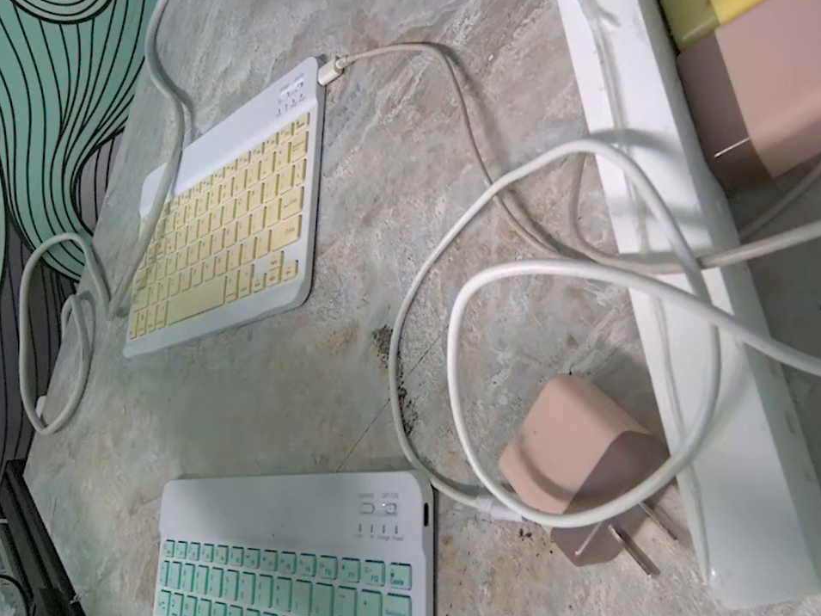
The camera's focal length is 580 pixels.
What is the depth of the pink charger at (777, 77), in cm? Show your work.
Real size ≈ 4.4 cm
Opposite edges: (744, 12), (816, 155)
Size in pixels = sqrt((816 - 744)^2 + (155 - 12)^2) = 160 px
Depth = focal length * real size / size in pixels = 580 * 4.4 / 160 = 15.9 cm
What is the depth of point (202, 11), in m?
0.50
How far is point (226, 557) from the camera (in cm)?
33.4
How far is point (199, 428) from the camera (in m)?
0.38
